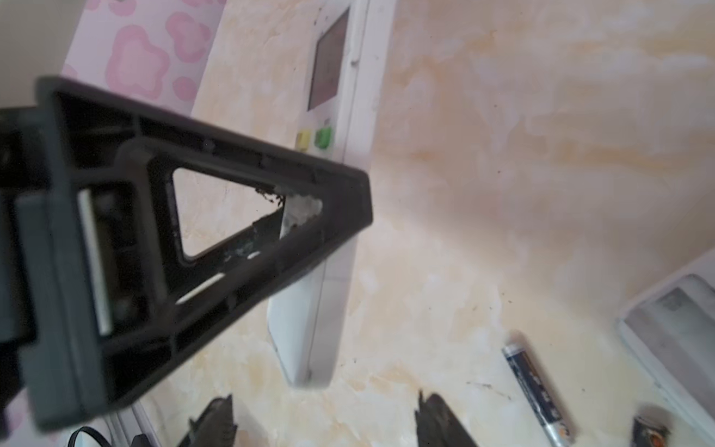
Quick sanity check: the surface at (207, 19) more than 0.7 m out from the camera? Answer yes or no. no
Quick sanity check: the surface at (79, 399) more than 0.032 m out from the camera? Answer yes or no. yes
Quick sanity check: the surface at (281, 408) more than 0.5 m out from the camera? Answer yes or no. no
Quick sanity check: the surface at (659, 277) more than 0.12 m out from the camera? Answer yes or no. yes
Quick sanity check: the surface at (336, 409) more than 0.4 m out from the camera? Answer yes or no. no
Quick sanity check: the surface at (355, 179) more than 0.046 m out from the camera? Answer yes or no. yes
